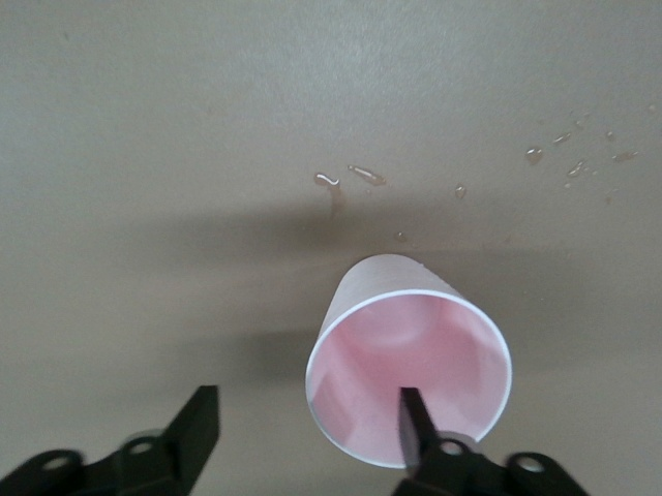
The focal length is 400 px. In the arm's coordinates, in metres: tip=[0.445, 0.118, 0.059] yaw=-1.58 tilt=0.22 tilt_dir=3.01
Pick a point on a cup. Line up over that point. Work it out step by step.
Cup: pixel (383, 341)
Going straight down, the gripper lands at: (309, 402)
Offset right in the picture ≈ 0.036 m
Offset up in the picture ≈ -0.009 m, ignoring height (the point only appears above the landing spot because of the viewpoint)
Picture right, in the arm's axes = (cos(yaw), sin(yaw)) = (cos(-1.58), sin(-1.58)) = (-0.009, -1.000)
Picture up, in the arm's axes = (-sin(yaw), cos(yaw)) = (1.000, -0.009)
Move = offset right × picture right + offset up × picture up = 0.036 × (-0.009, -1.000) + (-0.009) × (1.000, -0.009) = (-0.009, -0.036) m
Goal = tip + move = (0.445, 0.118) + (-0.009, -0.036) = (0.436, 0.082) m
Distance to move = √((-0.009)² + (-0.036)²) = 0.037 m
Lined up before moving (within 0.02 m)? 0.037 ≥ 0.02, so no
